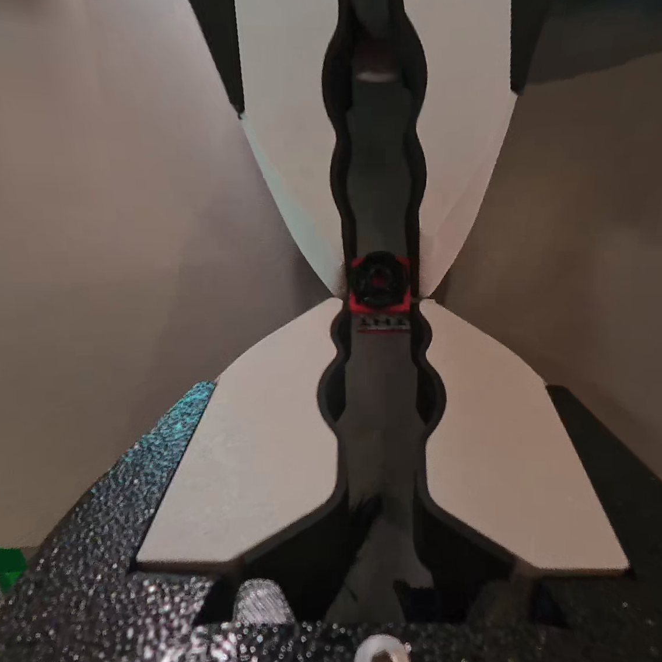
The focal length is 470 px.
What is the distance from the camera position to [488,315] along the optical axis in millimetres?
161

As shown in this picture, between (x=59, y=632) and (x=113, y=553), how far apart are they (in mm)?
10

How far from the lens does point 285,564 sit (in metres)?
0.069

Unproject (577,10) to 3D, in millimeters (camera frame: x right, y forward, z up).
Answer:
(121, 218, 154)

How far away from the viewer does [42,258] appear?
196 mm

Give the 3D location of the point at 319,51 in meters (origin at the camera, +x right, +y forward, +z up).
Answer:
(-0.001, 0.119, 0.069)

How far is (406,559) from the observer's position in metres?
0.134

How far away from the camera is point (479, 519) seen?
0.217 ft

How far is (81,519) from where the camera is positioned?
0.072m

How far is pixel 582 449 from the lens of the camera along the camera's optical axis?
0.076 m

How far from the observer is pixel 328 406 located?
9.9 centimetres

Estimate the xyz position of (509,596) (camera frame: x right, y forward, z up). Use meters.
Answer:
(0.023, 0.056, -0.033)

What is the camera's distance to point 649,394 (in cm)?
14.2

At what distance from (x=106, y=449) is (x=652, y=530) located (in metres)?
0.154
